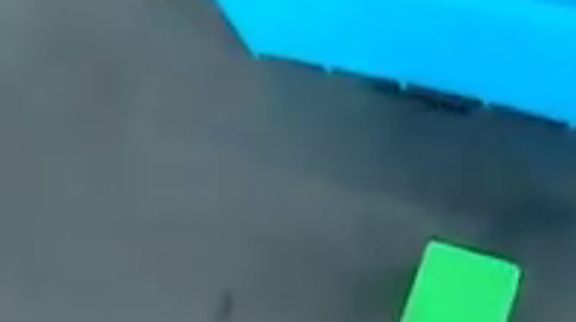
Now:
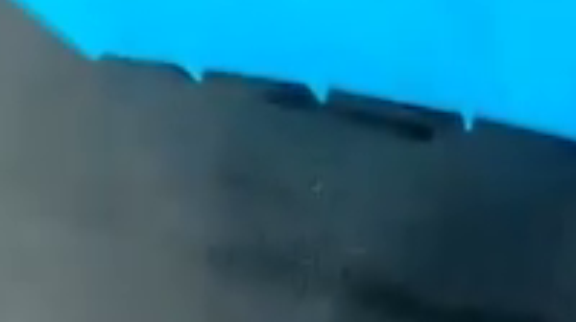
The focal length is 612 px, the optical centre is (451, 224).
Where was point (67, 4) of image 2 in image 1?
[259, 19]
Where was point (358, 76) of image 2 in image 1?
[427, 77]
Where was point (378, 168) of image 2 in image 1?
[433, 131]
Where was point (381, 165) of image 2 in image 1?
[435, 129]
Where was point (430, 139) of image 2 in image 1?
[466, 115]
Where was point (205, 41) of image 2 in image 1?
[337, 52]
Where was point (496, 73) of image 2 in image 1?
[500, 75]
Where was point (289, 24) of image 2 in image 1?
[396, 43]
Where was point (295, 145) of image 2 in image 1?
[385, 116]
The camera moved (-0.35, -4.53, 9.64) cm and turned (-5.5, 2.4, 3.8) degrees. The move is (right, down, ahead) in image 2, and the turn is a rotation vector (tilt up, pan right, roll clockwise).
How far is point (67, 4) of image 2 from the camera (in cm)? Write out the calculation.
In image 1: (259, 19)
Lens distortion: too large to triangulate
Estimated depth ≈ 10.8 cm
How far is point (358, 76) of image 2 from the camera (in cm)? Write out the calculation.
In image 1: (427, 77)
Lens distortion: small
Corrected for the turn = (427, 77) rotated by (5.5, -2.4, -3.8) degrees = (388, 16)
Shift in y = 16 - 76 = -60 px
Pixels from centre = 16 - 224 = -208 px
Depth = (focal length * move down - pixels from centre * move ahead) / shift = (612 * (-4.53) - (-208) * 9.64) / (-60) = (-2772.36 - (-2005.12)) / (-60) = -767.24 / (-60) = 12.8 cm
